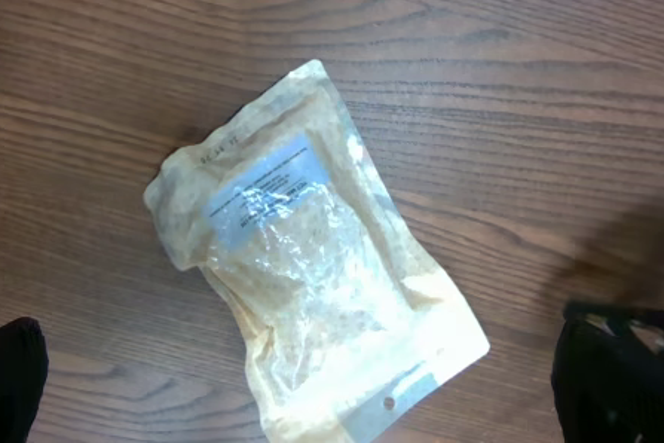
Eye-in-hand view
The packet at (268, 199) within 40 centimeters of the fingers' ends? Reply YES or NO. YES
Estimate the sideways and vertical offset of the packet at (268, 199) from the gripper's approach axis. left: 1.4 centimeters / down: 6.6 centimeters
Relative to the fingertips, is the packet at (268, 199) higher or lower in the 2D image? higher
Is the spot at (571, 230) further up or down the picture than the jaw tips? up
